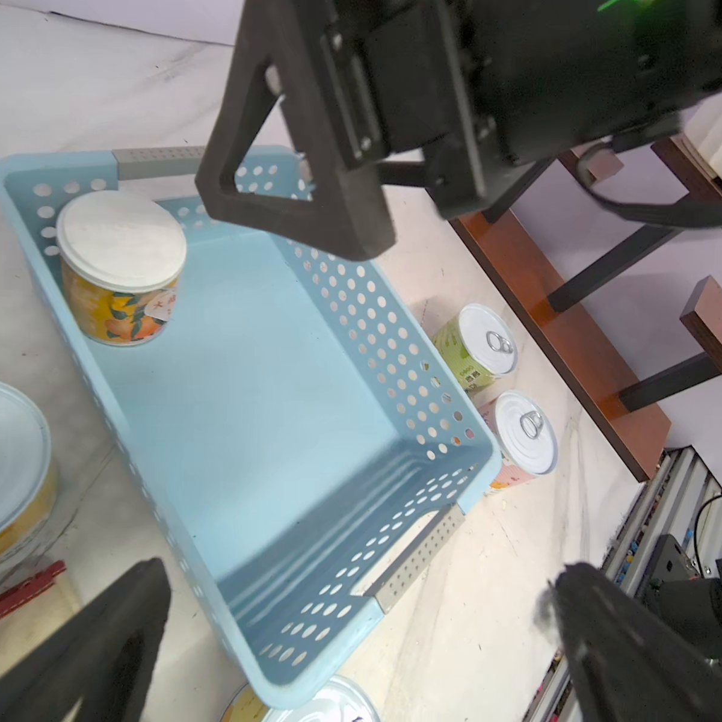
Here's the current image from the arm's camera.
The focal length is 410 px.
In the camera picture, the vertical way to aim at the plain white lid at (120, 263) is up.
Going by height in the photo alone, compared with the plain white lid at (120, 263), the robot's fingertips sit lower.
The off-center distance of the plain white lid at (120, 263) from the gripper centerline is 5.5 inches to the left.
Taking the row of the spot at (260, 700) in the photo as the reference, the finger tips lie above it.
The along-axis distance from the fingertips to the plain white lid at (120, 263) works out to 6.5 inches.
